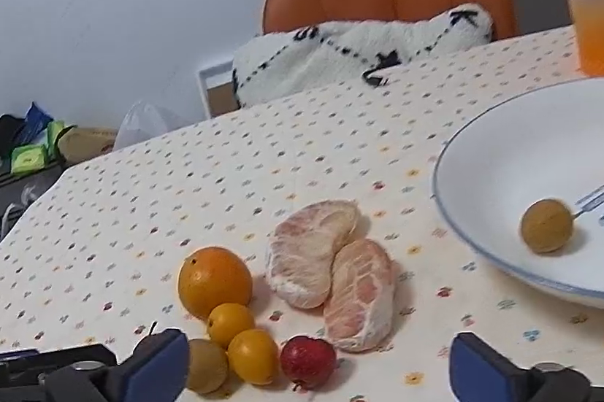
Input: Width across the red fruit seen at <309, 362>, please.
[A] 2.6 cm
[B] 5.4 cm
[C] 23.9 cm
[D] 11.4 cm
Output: A
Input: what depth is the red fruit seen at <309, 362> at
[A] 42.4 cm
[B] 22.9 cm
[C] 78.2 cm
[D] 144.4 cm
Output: B
